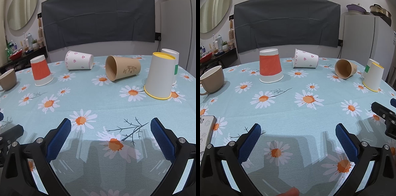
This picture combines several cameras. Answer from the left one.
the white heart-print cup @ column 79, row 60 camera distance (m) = 0.33
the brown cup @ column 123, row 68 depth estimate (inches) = 10
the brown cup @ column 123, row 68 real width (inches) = 2
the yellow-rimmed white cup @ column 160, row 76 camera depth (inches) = 7
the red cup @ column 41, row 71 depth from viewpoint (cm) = 27
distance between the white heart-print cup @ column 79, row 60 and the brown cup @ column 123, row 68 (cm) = 16
